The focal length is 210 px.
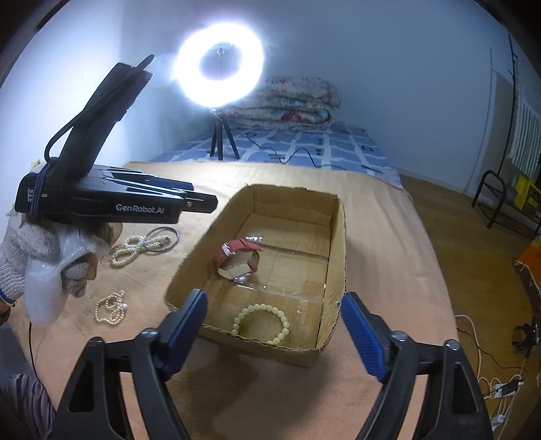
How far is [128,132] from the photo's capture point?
610 millimetres

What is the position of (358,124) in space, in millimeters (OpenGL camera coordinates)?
(663, 844, -1323)

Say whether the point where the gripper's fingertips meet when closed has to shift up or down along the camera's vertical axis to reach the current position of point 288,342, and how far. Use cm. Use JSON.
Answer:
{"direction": "down", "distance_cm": 8.0}

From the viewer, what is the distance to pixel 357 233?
1.173 feet

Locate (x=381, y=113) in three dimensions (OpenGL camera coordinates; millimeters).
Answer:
(829, 916, -1210)

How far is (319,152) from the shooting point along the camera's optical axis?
2.484 ft

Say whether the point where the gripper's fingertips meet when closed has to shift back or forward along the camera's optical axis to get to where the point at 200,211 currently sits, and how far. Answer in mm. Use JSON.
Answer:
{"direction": "forward", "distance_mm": 56}

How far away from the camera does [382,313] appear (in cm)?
23.5

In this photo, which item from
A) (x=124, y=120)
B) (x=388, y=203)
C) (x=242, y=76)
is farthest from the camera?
(x=124, y=120)

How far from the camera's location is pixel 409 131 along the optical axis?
1216 millimetres

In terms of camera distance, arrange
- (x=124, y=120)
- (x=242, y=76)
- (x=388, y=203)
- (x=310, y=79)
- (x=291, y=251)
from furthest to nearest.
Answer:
(x=310, y=79) > (x=124, y=120) > (x=242, y=76) > (x=388, y=203) > (x=291, y=251)

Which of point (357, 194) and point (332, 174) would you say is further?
point (332, 174)

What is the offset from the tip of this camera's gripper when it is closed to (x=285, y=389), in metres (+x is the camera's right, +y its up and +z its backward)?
(0.013, -0.122, -0.043)

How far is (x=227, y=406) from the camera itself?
155 millimetres

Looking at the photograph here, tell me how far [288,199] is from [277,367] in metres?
0.269

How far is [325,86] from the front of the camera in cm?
84.7

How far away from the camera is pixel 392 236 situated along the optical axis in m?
0.350

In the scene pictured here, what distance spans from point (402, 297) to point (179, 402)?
0.317 metres

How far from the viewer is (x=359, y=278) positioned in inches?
11.07

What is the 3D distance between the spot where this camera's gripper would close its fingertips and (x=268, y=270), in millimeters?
161

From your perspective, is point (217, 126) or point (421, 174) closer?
point (217, 126)

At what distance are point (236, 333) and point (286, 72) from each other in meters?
1.620

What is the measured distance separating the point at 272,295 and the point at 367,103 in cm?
157.7

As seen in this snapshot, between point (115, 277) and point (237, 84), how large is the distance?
59.2cm

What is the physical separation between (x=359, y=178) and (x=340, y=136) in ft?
2.124

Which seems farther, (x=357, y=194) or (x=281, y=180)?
(x=281, y=180)

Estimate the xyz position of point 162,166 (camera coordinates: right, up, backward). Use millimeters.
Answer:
(-384, 242, -631)
